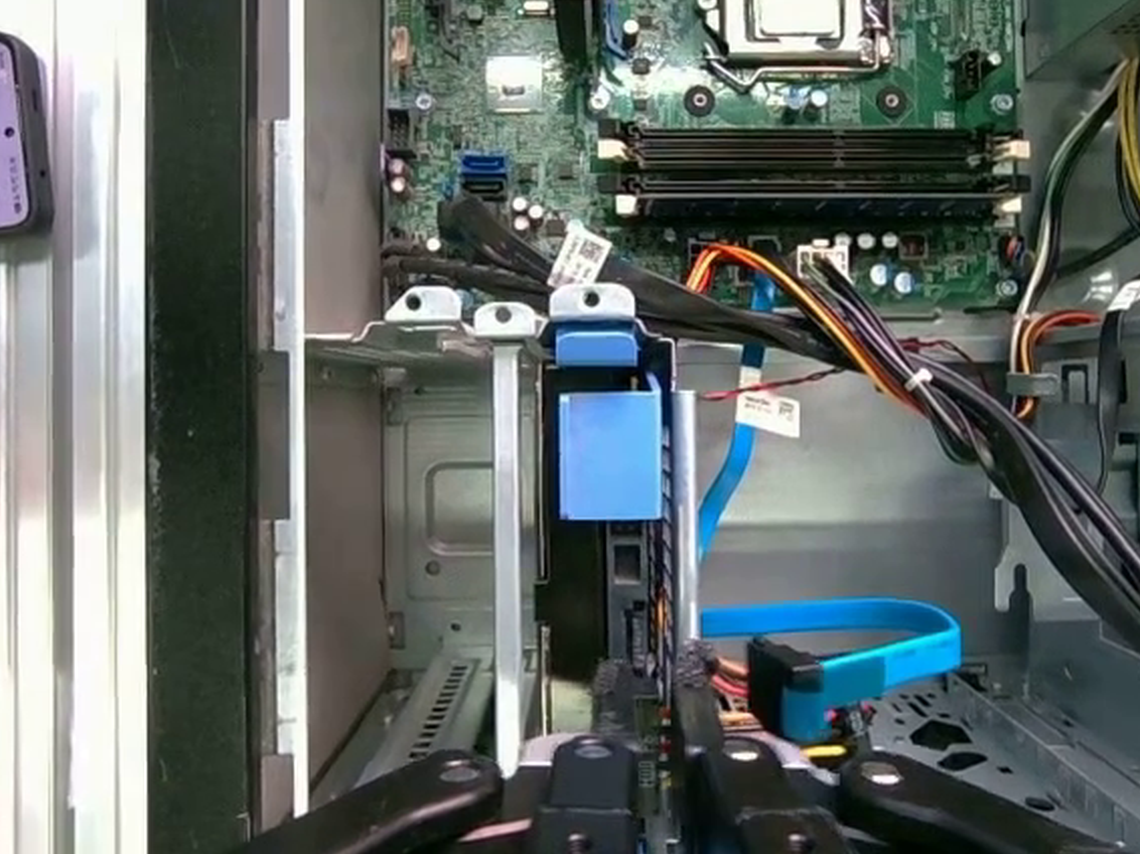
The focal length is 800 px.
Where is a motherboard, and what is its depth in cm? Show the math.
Location: (770, 71)
Edges: (387, 103), (1018, 103)
Apparent size = 1018 - 387 = 631 px
Real size ≈ 24.2 cm
Distance from the camera = focal length · real size / apparent size = 800 · 24.2 / 631 = 30.7 cm
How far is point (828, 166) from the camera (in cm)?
29.9
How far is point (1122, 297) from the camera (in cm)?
24.7
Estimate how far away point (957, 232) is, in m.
0.308
